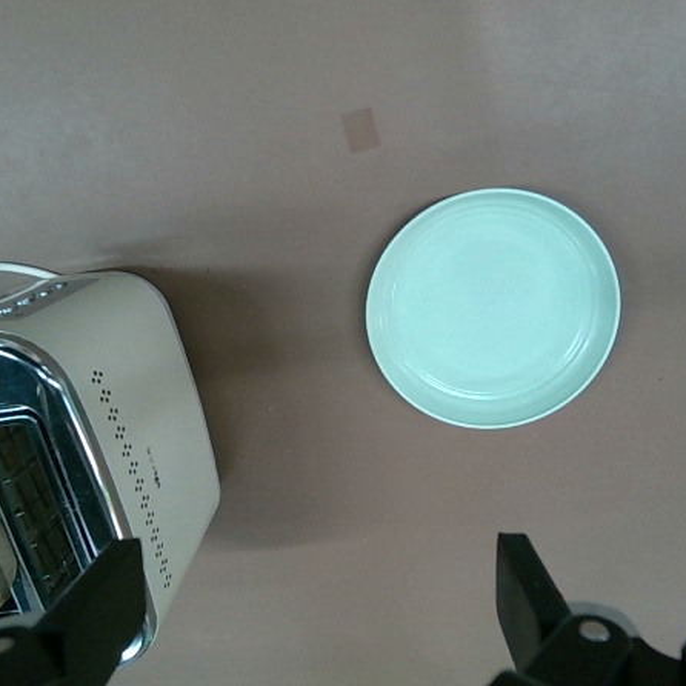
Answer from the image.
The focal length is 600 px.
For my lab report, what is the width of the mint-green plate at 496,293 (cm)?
roughly 20 cm

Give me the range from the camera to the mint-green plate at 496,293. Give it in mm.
roughly 483 mm

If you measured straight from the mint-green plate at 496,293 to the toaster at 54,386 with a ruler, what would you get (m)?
roughly 0.32 m

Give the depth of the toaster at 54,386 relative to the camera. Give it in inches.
roughly 13 in

